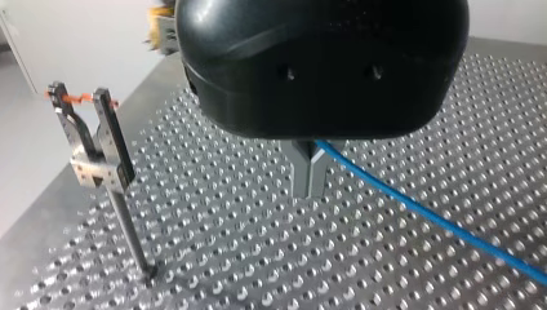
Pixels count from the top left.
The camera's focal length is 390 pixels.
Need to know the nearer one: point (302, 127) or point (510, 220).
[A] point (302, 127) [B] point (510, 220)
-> A
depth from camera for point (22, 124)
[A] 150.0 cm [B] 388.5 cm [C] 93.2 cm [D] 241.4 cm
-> A
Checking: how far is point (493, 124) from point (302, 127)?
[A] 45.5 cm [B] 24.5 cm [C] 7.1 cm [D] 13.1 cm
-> A
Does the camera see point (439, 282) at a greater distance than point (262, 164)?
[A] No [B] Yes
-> A
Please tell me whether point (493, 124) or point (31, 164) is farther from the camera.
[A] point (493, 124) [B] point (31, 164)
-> B
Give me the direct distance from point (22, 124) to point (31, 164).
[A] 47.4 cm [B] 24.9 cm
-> B
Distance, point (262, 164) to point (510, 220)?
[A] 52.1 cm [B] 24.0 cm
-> B
